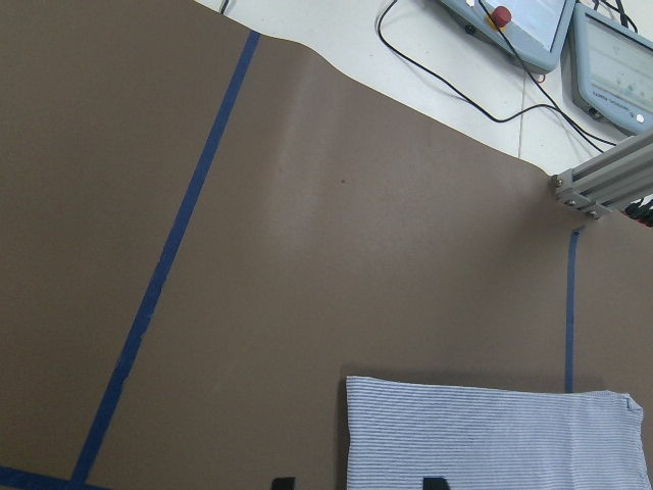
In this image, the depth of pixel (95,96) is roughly 15 inches.
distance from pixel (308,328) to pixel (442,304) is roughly 5 inches
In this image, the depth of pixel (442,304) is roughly 17 inches.
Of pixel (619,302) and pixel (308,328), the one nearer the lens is pixel (308,328).
